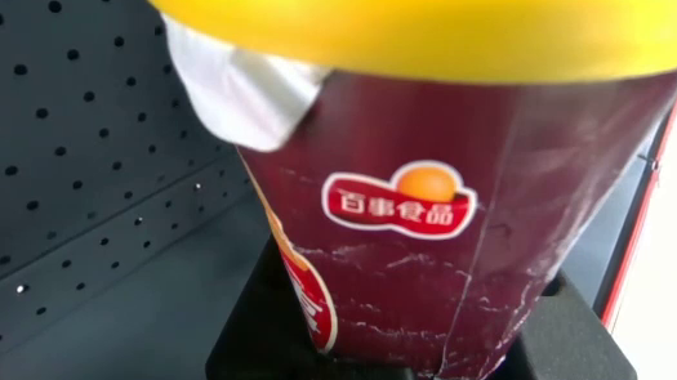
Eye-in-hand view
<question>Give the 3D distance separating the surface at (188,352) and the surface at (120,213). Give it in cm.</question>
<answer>10.3 cm</answer>
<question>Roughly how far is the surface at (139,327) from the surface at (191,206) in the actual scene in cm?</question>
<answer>9.5 cm</answer>
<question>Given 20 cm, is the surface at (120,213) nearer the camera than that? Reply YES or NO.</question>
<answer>NO</answer>
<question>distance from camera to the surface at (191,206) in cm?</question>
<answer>33.6 cm</answer>
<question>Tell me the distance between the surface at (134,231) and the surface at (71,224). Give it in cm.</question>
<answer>4.4 cm</answer>
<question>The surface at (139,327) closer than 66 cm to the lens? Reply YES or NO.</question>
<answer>YES</answer>
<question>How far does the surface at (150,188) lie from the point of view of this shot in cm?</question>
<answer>29.9 cm</answer>
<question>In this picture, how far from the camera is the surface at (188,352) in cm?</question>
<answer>27.4 cm</answer>
